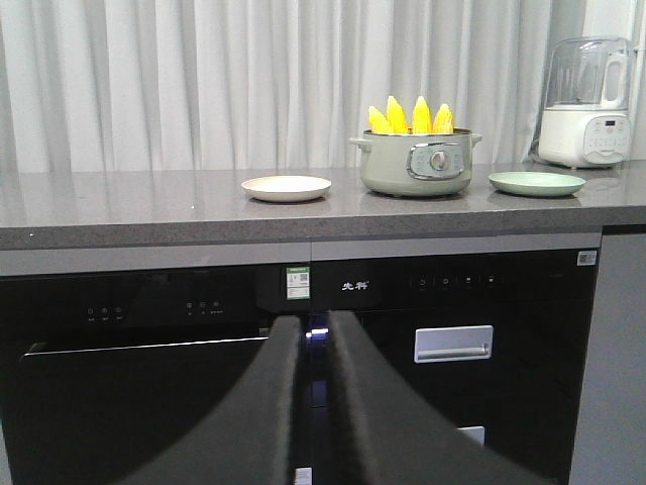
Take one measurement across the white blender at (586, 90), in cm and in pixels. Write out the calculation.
Real span ≈ 37.7 cm
Opposite edges: (580, 168), (591, 37)
Apparent span = sqrt((591 - 580)^2 + (168 - 37)^2) = 131 px
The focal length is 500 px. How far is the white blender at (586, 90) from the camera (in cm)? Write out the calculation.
Depth = focal length * real span / apparent span = 500 * 37.7 / 131 = 143.9 cm
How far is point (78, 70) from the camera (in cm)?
141.7
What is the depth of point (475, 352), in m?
1.045
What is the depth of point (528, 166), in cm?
151.9
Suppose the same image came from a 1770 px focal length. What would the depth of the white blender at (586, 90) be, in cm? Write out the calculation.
Depth = focal length * real span / apparent span = 1770 * 37.7 / 131 = 509.4 cm
